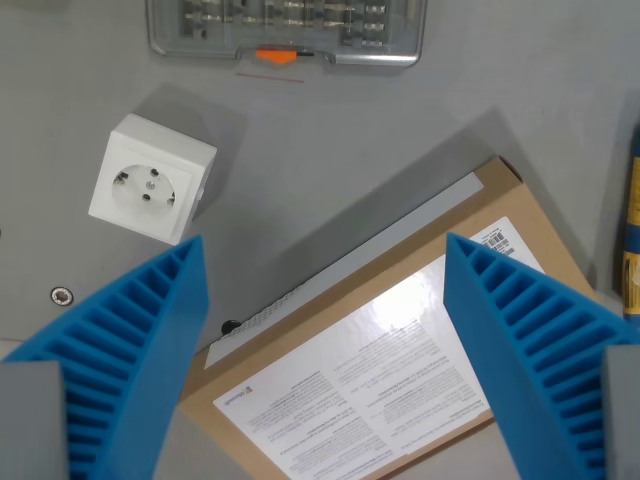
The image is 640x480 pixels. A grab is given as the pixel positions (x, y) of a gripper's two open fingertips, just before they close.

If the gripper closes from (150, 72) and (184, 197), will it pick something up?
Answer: No

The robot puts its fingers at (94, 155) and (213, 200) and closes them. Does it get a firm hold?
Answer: Yes

